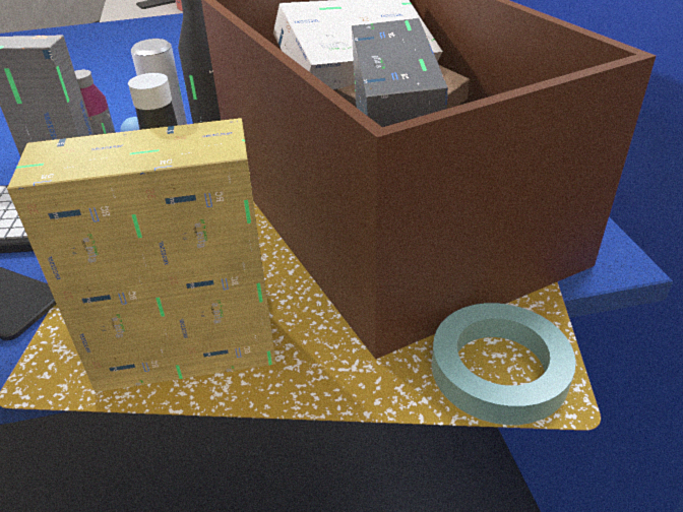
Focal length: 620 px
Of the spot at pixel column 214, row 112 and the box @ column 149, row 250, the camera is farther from the spot at pixel column 214, row 112.
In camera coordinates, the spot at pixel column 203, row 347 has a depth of 52.3 centimetres.
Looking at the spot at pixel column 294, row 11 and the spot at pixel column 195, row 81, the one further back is the spot at pixel column 195, row 81.
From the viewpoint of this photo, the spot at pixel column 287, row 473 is 151.8 centimetres away.
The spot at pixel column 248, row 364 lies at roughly 54.5 centimetres from the camera.
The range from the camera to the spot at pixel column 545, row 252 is 58.8 centimetres.
